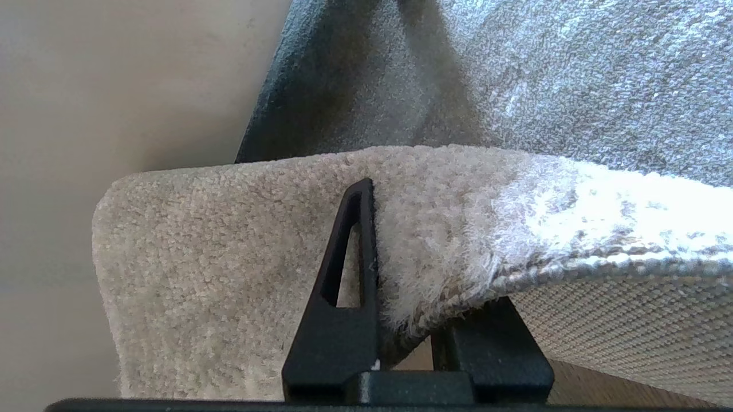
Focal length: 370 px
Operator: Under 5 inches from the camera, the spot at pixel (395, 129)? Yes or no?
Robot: no
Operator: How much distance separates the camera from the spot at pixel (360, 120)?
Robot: 13.3 inches
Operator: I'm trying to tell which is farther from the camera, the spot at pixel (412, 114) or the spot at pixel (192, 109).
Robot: the spot at pixel (412, 114)
